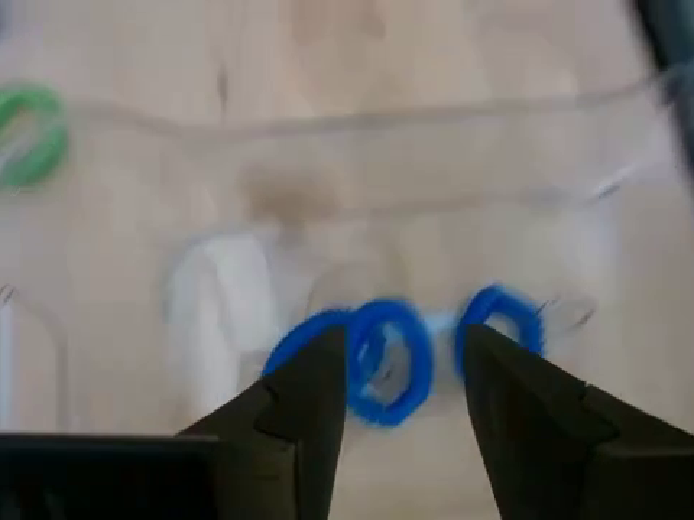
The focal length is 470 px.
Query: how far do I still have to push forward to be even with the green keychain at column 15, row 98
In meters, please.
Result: Roughly 0.156 meters.
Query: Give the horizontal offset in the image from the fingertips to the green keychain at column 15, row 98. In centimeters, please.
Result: That's 18.2 centimeters left.
